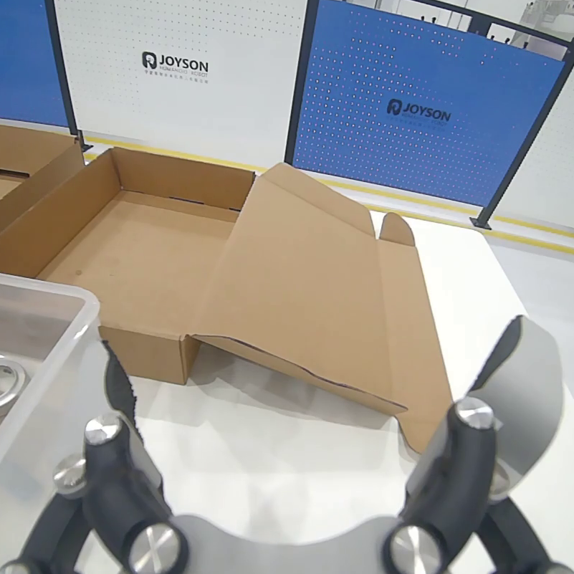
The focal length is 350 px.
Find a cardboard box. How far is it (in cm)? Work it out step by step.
Position in the image: (291, 284)
Endpoints: (17, 219), (435, 329)
Apparent span = sqrt((435 - 17)^2 + (329 - 219)^2) = 432 px
Actual span ≈ 48.0 cm
Distance = focal length * actual span / apparent span = 350 * 48.0 / 432 = 38.9 cm
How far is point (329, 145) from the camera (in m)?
2.268
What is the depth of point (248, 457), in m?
0.279
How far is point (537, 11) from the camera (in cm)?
214.5
